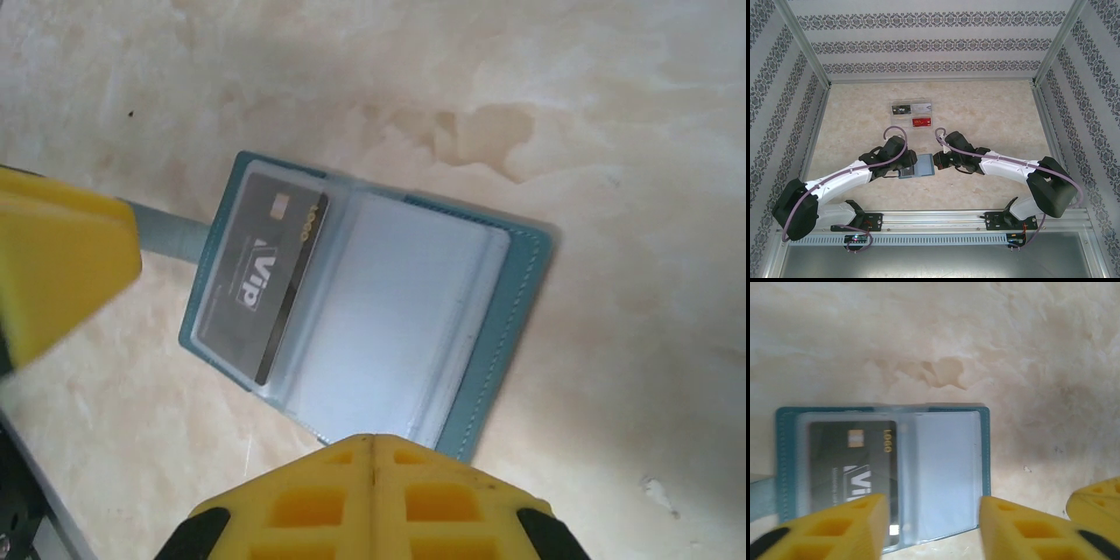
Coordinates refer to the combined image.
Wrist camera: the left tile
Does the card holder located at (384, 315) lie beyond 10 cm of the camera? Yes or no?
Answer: Yes
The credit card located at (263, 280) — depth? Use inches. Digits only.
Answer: 8.0
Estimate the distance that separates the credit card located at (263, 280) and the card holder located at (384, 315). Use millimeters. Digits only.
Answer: 63
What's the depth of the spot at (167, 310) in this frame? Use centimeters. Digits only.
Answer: 24.8
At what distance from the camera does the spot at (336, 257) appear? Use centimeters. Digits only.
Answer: 18.5
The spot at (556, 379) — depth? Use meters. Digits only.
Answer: 0.147
